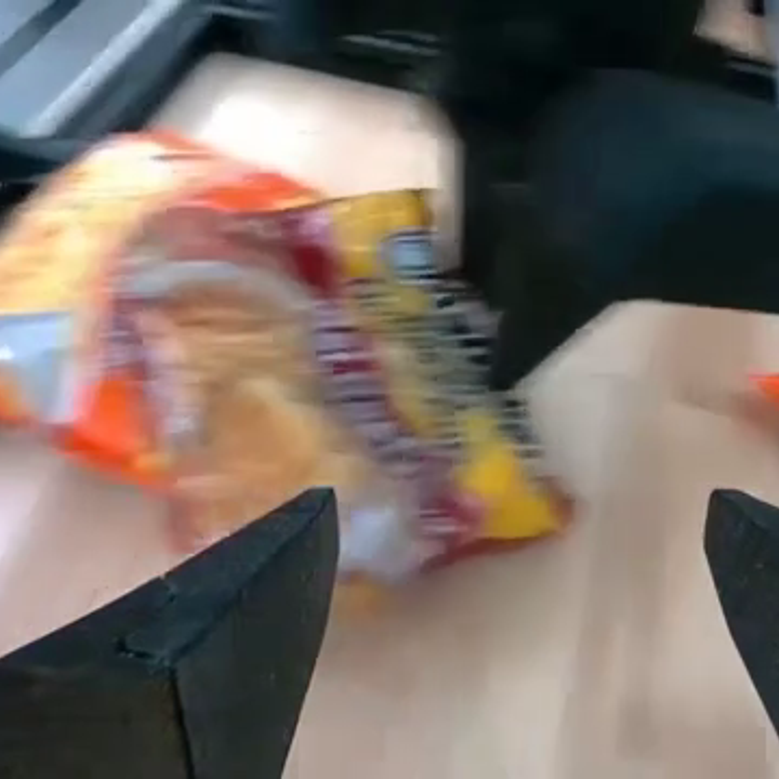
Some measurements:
- With respect to the gripper, is the orange packet @ column 102, row 217 located on the left or on the right? Reply in plain English.
- Compared with the jaws, the orange packet @ column 102, row 217 is off to the left.
- How far forward must the end effector still travel before its fingertips come level with the orange packet @ column 102, row 217? Reply in plain English.
- To be level with the orange packet @ column 102, row 217, the gripper must still advance 126 mm.
